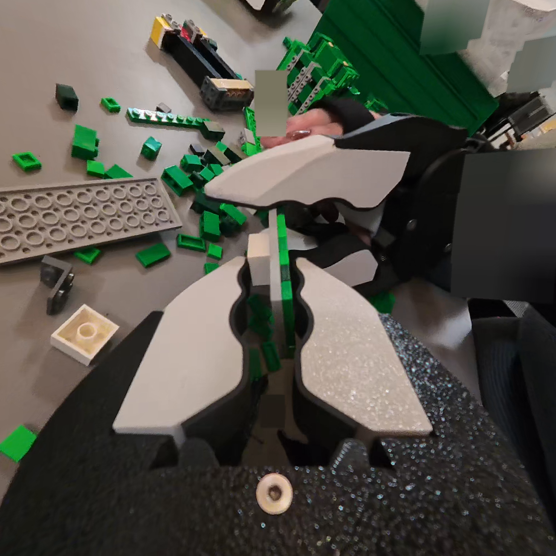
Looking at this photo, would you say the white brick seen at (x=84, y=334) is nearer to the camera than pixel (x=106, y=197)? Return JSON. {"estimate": true}
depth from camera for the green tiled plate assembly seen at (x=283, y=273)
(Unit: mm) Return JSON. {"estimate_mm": 115}
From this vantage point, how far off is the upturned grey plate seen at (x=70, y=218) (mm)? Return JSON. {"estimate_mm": 133}
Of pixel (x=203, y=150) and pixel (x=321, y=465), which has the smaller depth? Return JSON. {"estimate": "pixel (x=321, y=465)"}
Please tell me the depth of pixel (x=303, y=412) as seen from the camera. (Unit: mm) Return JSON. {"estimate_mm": 73}
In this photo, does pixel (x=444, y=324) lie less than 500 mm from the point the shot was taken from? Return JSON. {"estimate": true}
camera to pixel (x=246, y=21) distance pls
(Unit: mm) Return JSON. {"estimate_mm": 388}
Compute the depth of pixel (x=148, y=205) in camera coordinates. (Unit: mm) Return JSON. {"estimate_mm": 160}
